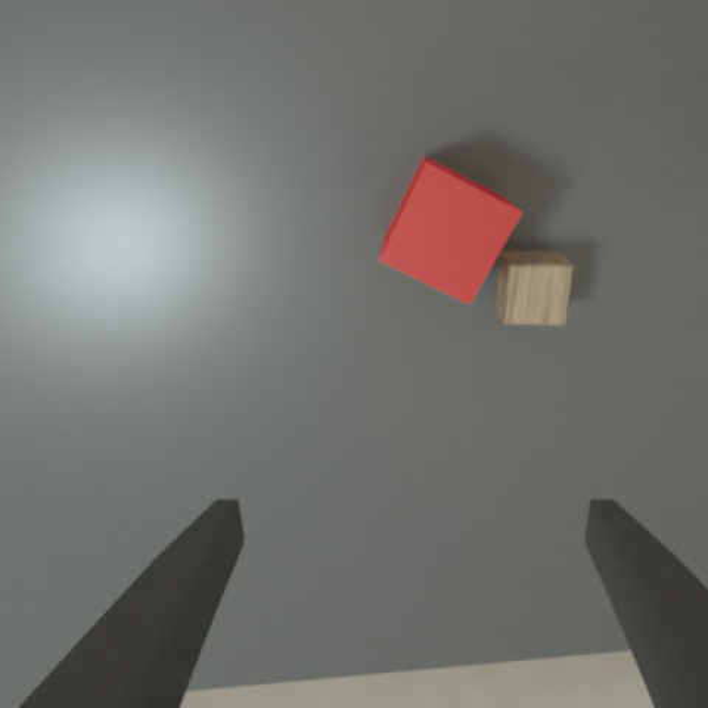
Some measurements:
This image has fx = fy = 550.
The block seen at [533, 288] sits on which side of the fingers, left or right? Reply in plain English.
The block seen at [533, 288] lies to the gripper's right.
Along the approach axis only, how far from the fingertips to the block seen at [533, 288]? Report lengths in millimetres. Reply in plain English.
The approach depth from the fingertips to the block seen at [533, 288] is about 227 mm.
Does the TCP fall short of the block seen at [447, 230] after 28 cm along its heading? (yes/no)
No.
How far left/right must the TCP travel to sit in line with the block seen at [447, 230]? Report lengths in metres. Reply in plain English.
The horizontal offset in the image from the tool tip to the block seen at [447, 230] is 0.020 m right.
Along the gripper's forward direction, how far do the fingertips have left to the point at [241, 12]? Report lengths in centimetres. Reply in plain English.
The remaining forward travel before the fingers are even with the point at [241, 12] is 26.6 cm.
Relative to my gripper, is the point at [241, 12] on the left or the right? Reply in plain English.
Horizontally, the point at [241, 12] is offset from the gripper to the left.
